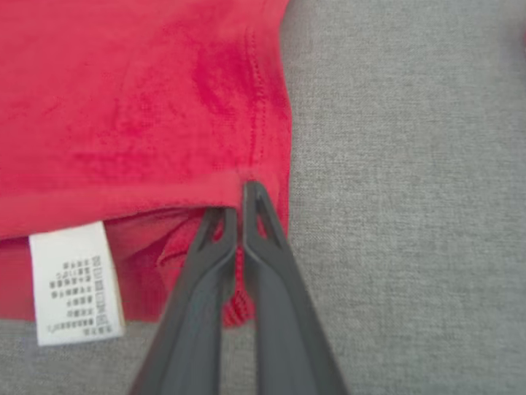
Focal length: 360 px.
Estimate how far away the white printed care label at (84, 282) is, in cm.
10.3
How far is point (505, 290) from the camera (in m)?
0.12
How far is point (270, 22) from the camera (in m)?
0.17
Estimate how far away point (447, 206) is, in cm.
13.8
